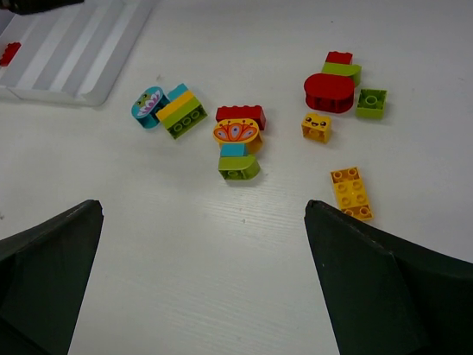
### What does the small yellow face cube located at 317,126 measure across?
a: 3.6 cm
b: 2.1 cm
a

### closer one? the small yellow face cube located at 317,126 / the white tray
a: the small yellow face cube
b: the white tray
a

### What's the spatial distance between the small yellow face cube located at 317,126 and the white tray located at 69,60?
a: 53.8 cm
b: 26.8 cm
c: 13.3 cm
a

